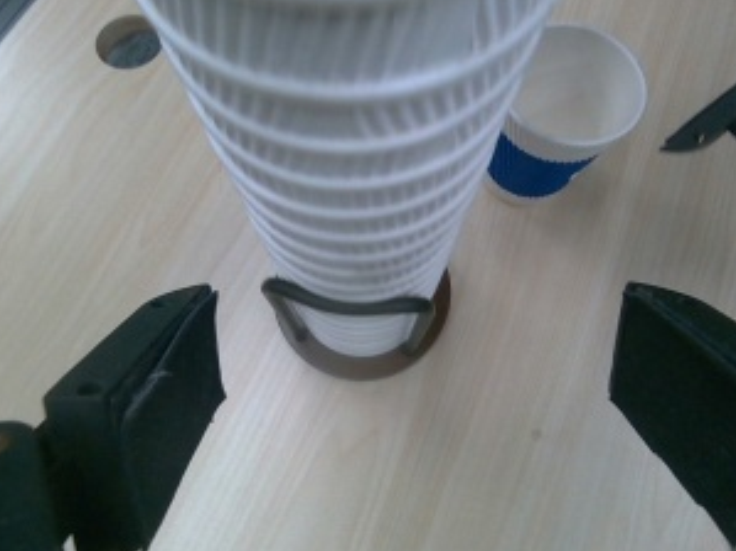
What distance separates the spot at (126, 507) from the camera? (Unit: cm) Close to 7.0 cm.
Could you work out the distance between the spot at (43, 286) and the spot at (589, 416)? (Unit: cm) 34.3 cm or so.
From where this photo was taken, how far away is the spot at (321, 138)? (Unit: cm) About 10.6 cm from the camera.
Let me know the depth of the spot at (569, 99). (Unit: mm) It's about 296 mm away.
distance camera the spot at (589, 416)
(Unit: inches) Looks like 12.3 in.
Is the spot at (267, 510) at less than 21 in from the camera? yes
